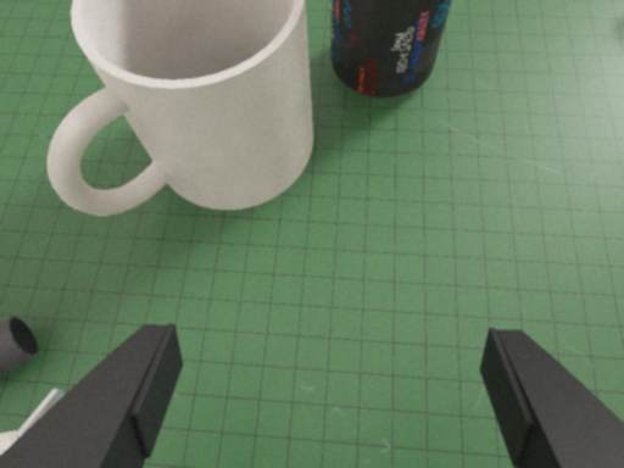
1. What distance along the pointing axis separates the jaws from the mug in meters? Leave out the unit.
0.047
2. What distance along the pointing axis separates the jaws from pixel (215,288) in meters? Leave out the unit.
0.055
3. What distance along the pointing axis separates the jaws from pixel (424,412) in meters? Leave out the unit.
0.016
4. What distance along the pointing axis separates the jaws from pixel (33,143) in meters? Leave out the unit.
0.115
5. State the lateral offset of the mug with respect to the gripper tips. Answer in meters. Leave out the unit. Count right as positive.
-0.046
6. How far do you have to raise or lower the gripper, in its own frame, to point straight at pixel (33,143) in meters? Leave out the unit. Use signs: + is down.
-0.021
